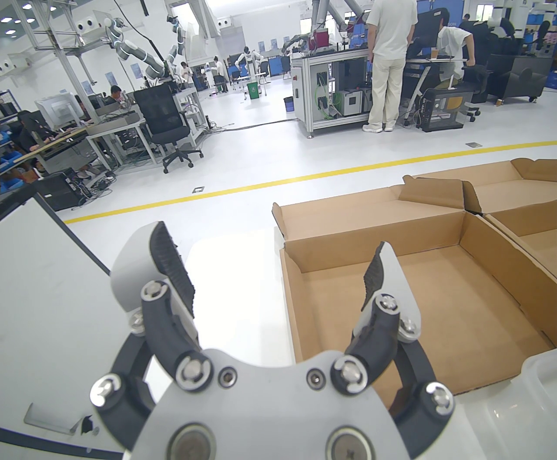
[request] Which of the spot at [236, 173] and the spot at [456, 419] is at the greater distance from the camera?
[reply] The spot at [236, 173].
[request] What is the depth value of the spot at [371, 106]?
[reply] 9.2ft.
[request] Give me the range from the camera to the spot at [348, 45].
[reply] 8.8ft.
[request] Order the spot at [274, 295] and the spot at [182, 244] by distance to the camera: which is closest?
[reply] The spot at [274, 295].
